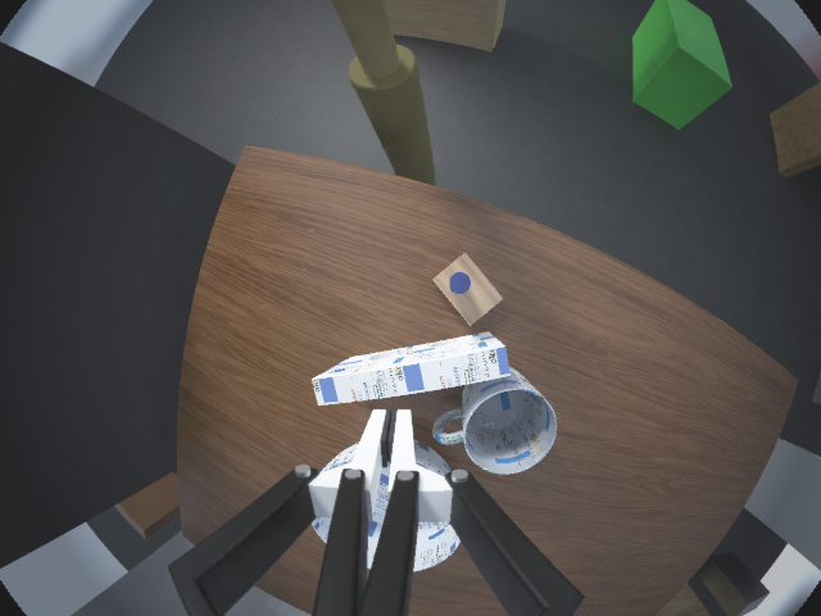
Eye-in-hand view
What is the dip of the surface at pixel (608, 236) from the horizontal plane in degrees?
approx. 0°
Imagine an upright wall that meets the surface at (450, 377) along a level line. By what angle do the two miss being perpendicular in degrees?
approx. 0°
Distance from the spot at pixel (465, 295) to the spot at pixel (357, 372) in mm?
approx. 136 millimetres
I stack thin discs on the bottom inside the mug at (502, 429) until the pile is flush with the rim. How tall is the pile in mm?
approx. 91 millimetres
